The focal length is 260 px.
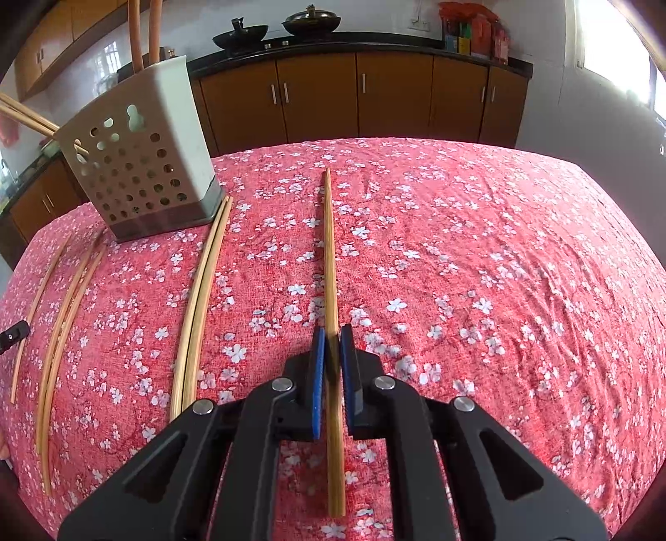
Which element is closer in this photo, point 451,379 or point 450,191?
point 451,379

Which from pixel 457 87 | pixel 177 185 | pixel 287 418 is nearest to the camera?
pixel 287 418

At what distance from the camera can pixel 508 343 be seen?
11.8 cm

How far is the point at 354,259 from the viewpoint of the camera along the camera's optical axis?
166mm

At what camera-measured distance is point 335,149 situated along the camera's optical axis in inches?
10.98

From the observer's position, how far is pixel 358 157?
0.264 metres

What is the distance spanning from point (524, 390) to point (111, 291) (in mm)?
300

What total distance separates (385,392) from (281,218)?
15.8 cm

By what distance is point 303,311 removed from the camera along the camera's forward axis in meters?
0.142

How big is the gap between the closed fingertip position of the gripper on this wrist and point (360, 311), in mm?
22

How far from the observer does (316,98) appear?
1.049 m

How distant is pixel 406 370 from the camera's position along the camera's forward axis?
0.377 ft

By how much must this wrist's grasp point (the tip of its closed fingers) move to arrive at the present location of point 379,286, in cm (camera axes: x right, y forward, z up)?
(2.7, 2.2, 2.7)

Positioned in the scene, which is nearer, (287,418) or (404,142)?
(287,418)

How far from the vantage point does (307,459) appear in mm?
91

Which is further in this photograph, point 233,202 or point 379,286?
point 233,202

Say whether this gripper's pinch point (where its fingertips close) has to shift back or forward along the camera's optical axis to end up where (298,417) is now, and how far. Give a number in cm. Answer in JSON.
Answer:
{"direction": "back", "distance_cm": 6.1}

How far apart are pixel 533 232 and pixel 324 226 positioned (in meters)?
0.188

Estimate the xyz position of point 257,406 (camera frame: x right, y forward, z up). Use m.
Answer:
(-0.022, 0.067, -0.041)

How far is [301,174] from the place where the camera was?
244mm

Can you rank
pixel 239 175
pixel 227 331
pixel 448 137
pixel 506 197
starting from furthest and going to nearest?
pixel 448 137, pixel 239 175, pixel 506 197, pixel 227 331

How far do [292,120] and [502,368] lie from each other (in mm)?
1328

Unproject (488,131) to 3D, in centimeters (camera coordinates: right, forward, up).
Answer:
(99.2, 123.5, 88.4)

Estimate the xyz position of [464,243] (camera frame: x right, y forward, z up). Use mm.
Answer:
(97, 172, 20)

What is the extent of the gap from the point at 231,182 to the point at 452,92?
56.24 inches

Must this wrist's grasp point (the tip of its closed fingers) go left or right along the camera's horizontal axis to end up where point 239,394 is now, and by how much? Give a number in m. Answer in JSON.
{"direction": "left", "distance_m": 0.047}

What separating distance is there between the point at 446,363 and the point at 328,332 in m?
0.064
